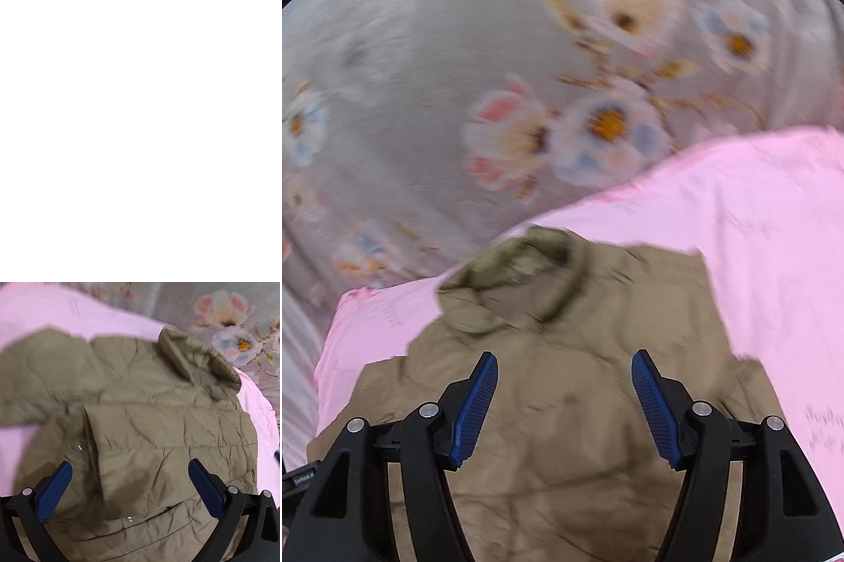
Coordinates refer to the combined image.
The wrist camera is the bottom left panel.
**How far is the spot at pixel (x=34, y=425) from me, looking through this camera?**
5.8 in

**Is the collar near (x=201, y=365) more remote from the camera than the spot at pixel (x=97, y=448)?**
Yes

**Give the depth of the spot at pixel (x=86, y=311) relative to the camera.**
10.6 in

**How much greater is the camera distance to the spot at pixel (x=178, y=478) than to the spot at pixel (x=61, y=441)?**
1.0 in

